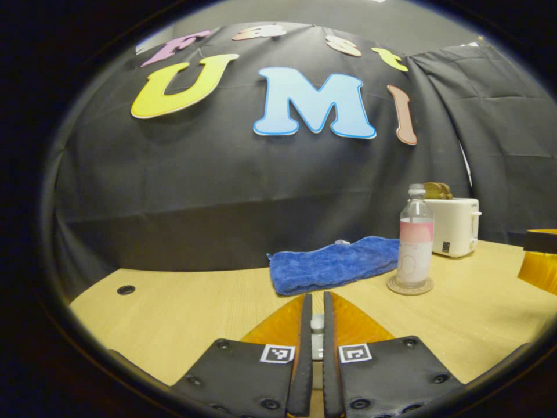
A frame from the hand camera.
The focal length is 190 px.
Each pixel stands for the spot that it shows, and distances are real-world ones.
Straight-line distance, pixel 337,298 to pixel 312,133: 47.2 cm.
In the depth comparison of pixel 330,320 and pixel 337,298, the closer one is pixel 330,320.
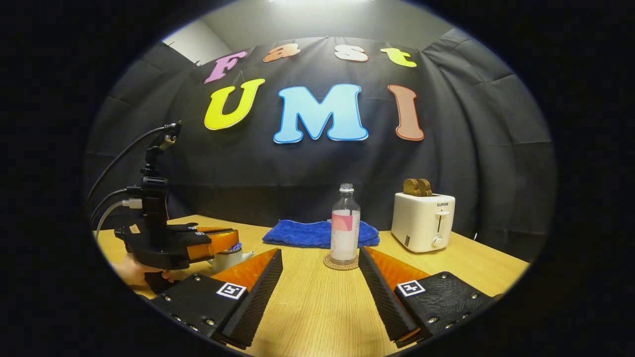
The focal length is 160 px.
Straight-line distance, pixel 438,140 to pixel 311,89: 62.8 cm.
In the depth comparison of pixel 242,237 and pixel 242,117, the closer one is pixel 242,237.
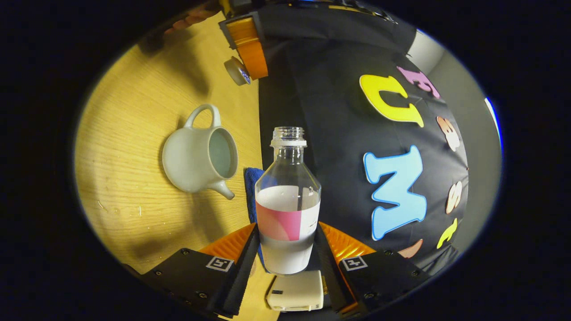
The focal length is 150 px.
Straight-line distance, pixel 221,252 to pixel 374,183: 48.6 cm.
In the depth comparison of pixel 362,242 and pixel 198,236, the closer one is pixel 198,236.
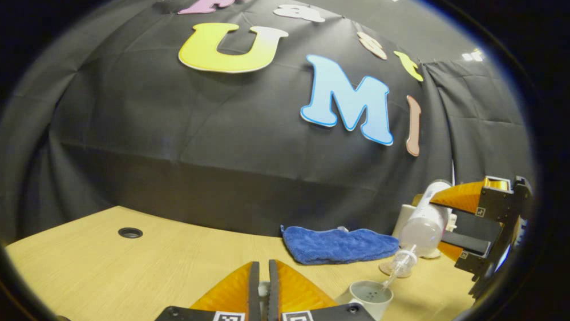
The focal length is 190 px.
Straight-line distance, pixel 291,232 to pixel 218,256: 21.9 cm.
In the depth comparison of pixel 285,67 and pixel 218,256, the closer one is pixel 218,256.
